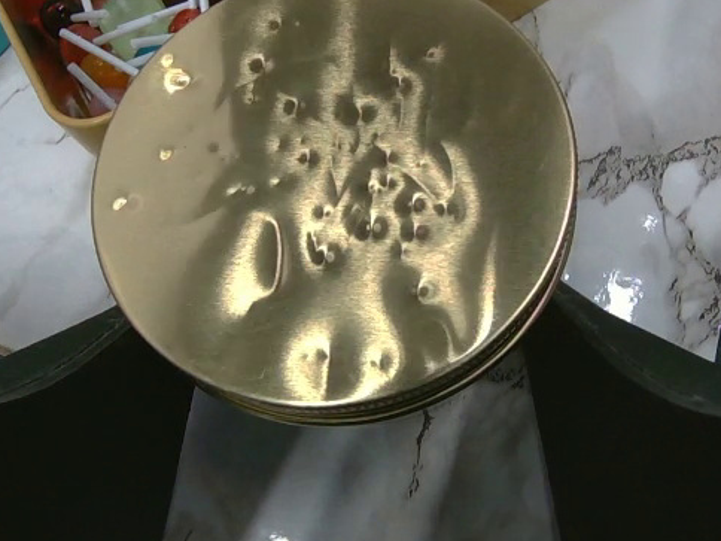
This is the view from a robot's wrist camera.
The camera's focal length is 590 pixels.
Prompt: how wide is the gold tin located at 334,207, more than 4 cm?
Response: Yes.

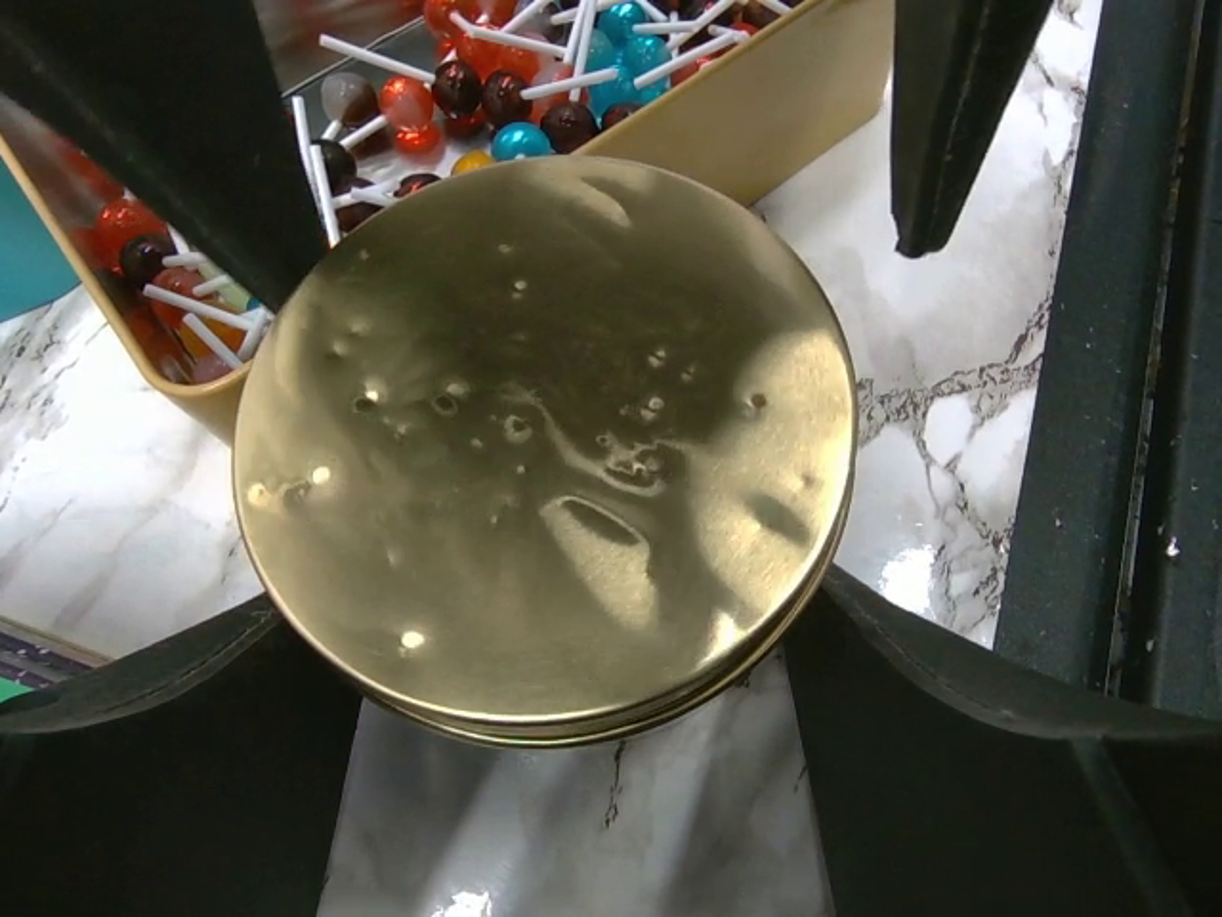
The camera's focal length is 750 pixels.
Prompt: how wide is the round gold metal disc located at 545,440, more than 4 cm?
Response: Yes.

